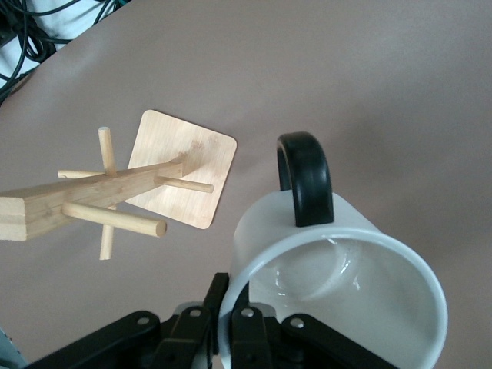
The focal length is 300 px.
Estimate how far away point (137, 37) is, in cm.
47.5
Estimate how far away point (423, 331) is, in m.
0.137
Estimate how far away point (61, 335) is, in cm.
56.1
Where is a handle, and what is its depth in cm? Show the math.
Pixel: (303, 165)
Edges: (298, 132), (310, 224)
Apparent size = √((310 - 298)² + (224 - 132)²) = 93 px
Physical size ≈ 4.0 cm
Depth = focal length · physical size / apparent size = 300 · 4.0 / 93 = 12.9 cm
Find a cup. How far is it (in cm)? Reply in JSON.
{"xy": [310, 257], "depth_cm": 19.5}
